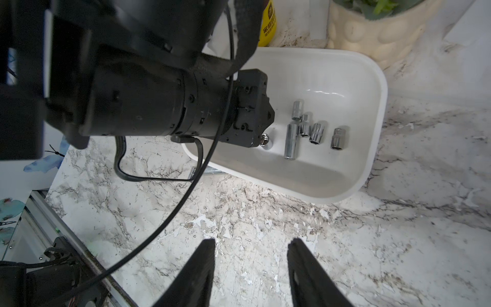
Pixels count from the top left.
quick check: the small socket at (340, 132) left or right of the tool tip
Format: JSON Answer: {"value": "right"}
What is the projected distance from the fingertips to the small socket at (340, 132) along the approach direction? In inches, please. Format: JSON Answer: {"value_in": 6.0}
